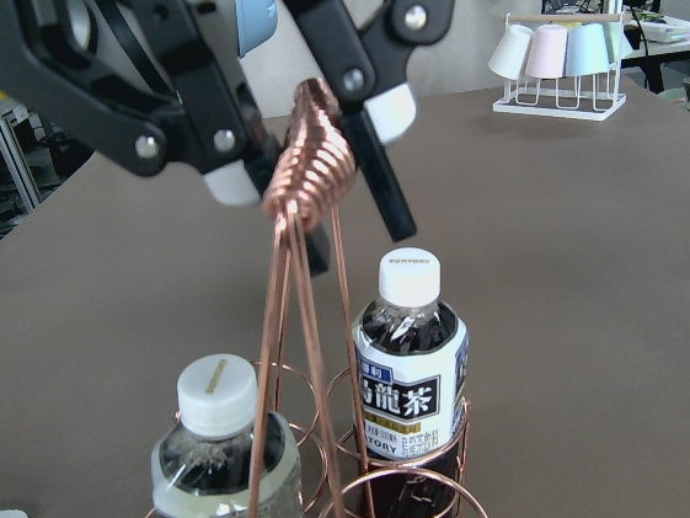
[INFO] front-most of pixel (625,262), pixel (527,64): pixel (625,262)
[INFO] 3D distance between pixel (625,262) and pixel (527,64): 575 millimeters
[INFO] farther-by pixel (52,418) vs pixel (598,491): 141 millimeters
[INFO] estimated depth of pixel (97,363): 608 millimeters
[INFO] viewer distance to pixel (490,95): 1284 millimeters
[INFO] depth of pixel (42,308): 723 millimeters
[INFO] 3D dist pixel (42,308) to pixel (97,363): 172 millimeters
